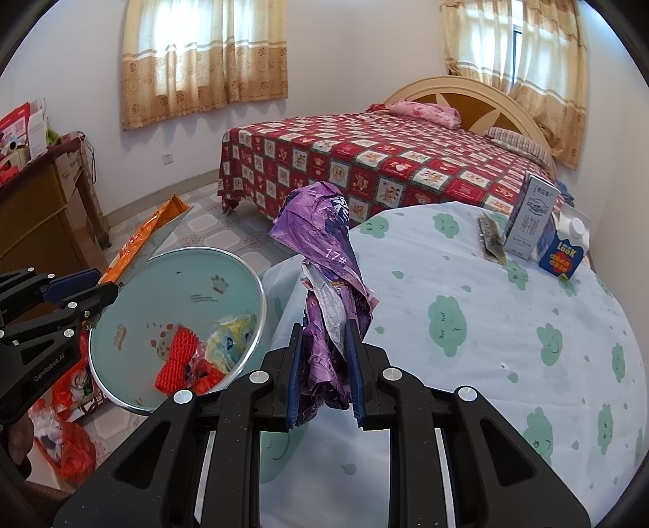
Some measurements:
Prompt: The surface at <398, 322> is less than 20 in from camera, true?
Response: Yes.

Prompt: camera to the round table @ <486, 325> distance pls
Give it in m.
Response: 0.212 m.

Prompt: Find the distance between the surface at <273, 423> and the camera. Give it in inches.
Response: 2.4 in.

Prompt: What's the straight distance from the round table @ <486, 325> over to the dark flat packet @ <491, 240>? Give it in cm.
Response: 15.7 cm.

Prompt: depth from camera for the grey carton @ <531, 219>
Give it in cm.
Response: 27.0 cm.

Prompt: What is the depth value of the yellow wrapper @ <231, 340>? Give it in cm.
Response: 29.4 cm.

